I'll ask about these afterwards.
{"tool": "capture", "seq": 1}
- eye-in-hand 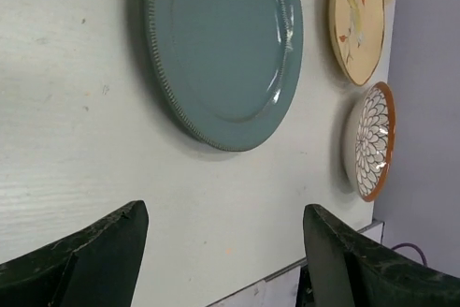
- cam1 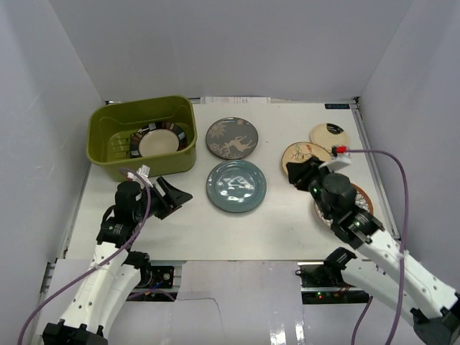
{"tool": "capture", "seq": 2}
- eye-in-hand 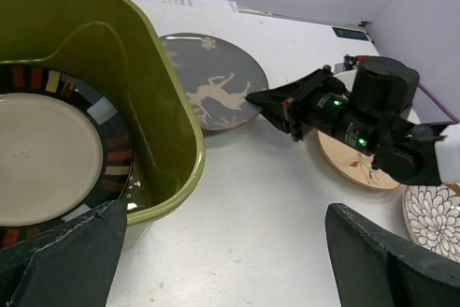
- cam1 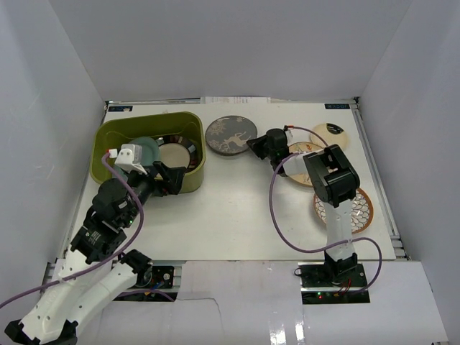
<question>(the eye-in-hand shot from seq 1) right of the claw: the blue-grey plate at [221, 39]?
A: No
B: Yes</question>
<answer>A</answer>
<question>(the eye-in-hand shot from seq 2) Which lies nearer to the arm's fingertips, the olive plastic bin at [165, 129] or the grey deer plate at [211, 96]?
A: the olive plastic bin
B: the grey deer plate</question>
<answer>A</answer>
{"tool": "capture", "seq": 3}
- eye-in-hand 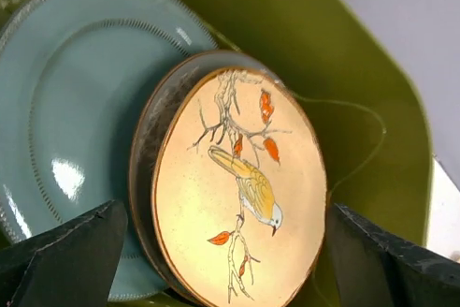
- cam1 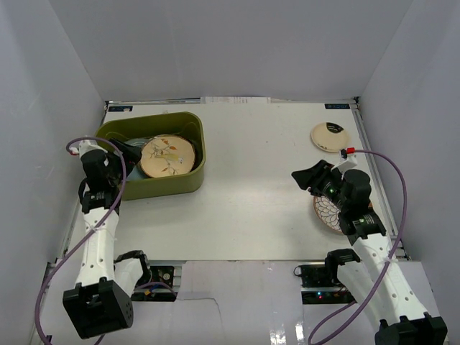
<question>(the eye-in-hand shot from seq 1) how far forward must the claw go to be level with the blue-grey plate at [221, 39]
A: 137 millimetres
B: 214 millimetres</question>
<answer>B</answer>
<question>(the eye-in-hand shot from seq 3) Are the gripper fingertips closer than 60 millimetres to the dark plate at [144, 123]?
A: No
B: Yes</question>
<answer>A</answer>
